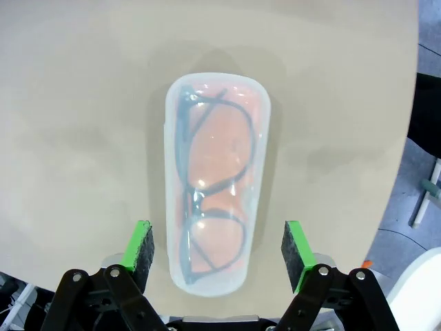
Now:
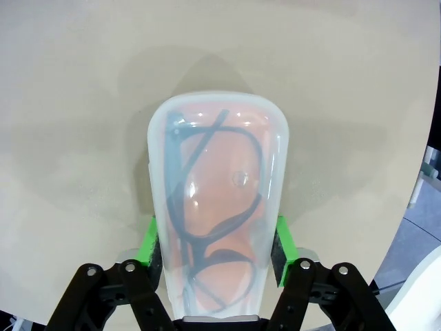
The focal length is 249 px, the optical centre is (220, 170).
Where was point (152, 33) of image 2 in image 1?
[174, 30]
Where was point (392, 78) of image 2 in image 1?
[372, 76]
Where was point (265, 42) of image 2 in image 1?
[261, 42]
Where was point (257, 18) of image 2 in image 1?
[255, 23]
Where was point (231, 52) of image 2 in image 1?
[234, 48]
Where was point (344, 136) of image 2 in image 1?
[327, 123]
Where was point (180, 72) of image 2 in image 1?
[193, 61]
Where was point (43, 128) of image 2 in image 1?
[77, 98]
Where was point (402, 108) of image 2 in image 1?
[382, 103]
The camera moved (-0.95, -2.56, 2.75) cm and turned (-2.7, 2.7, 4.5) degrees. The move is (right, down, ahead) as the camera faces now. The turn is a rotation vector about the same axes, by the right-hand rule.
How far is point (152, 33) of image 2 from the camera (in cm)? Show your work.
In image 1: (174, 30)
Lens distortion: too large to triangulate
Depth ~ 10.4 cm
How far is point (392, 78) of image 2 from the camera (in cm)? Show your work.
In image 1: (372, 76)
Lens distortion: too large to triangulate
Depth ~ 12.0 cm
